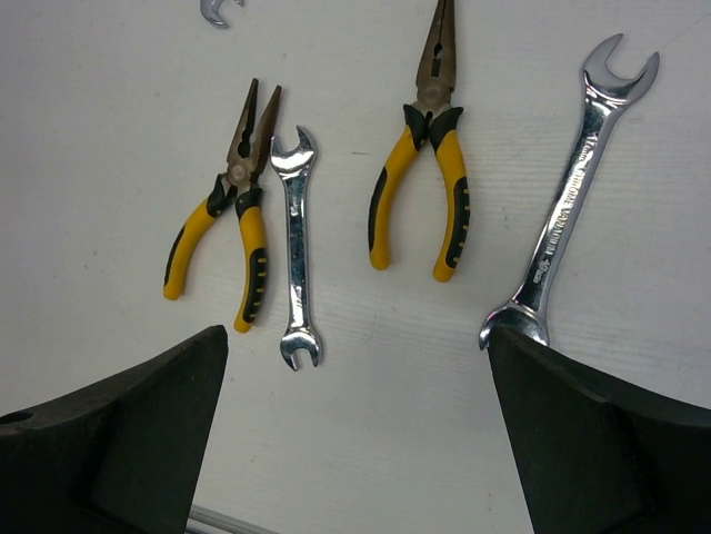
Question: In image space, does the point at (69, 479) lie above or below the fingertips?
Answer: below

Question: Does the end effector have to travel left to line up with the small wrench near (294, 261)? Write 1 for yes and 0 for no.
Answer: 1

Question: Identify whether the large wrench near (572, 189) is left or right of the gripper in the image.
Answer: right

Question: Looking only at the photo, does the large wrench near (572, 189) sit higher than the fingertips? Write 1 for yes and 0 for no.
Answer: 1

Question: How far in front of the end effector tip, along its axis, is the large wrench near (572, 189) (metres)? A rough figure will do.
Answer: 0.10 metres

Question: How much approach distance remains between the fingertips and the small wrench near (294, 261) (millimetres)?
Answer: 113 millimetres

